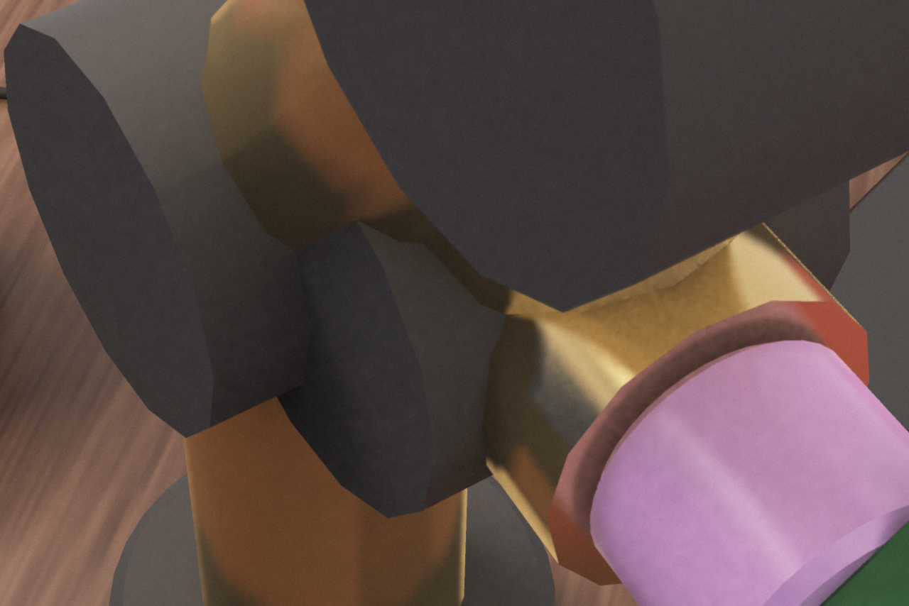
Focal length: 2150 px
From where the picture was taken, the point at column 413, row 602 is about 20.4 inches away.
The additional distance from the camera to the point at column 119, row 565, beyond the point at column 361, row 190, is 8.4 inches.
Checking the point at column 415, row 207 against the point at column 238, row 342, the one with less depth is the point at column 415, row 207.
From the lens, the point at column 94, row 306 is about 17.9 inches away.
